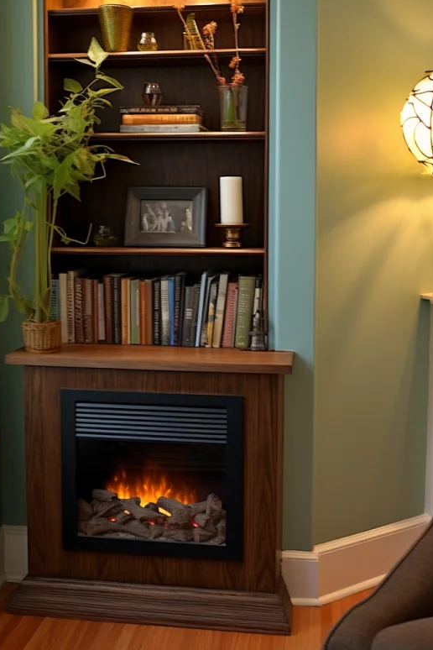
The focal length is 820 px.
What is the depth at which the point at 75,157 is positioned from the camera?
253cm

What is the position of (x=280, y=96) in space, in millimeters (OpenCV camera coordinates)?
(212, -754, 2668)

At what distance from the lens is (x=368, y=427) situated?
2928 mm

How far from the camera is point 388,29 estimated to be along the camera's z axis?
2.78 meters

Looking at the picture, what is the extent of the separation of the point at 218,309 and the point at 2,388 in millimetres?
814

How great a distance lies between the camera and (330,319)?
2.81 metres

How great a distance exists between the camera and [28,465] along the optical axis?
278 cm

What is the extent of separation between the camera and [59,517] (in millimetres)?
2788

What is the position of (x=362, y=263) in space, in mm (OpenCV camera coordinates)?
(505, -215, 2842)

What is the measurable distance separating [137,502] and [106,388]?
42cm

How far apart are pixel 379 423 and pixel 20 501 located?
132 centimetres

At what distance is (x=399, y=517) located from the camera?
10.0ft

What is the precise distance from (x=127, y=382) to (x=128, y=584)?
682 millimetres

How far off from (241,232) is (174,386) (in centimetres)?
71

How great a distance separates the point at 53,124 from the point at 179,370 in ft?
2.99

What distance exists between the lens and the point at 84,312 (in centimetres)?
294

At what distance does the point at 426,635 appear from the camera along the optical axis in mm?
1580

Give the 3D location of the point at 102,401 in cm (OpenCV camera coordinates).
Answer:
(-38, 25, 272)
